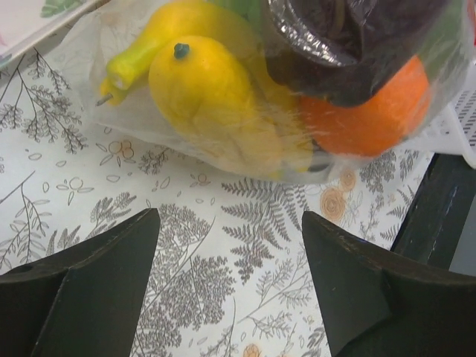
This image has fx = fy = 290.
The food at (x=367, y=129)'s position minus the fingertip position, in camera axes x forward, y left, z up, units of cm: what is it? (1.3, -7.7, 4.7)
